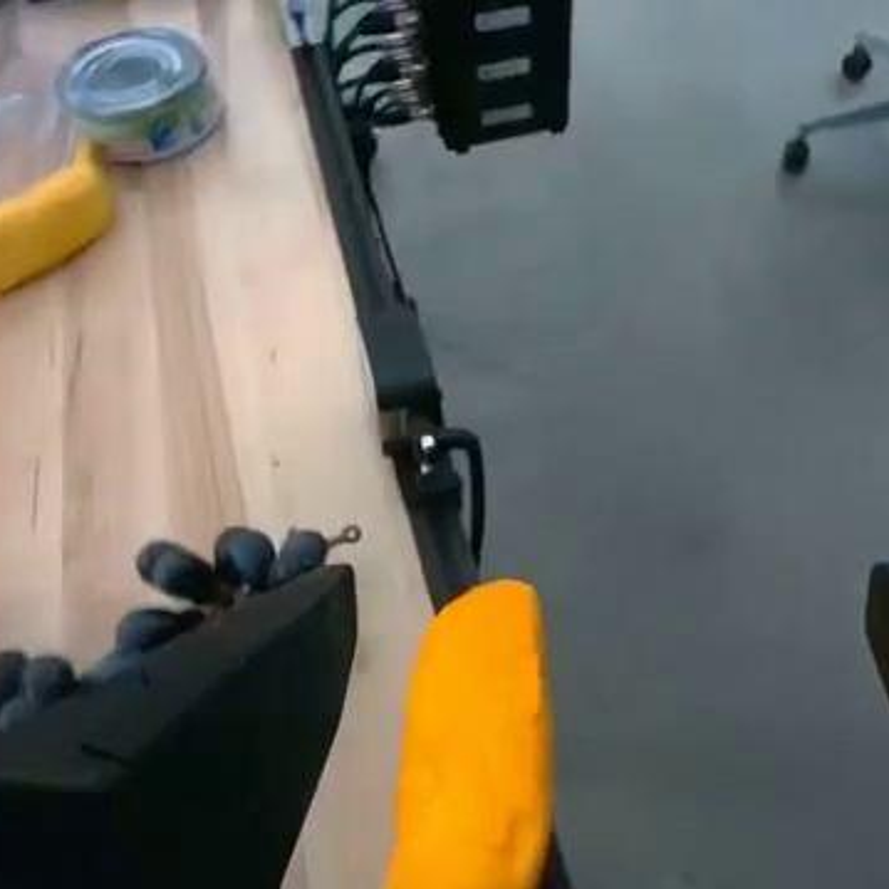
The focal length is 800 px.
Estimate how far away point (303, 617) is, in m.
0.087
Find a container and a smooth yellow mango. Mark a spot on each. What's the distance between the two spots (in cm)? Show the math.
Container: at (137, 95), depth ≈ 44.0 cm
Smooth yellow mango: at (474, 806), depth ≈ 23.4 cm
Offset in the image plane ≈ 36.4 cm
Depth offset = 44.0 - 23.4 = 20.6 cm
Distance = √(offset in the image plane² + depth offset²) = √(36.4² + 20.6²) = 41.8 cm
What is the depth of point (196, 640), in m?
0.079
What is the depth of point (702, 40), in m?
1.945
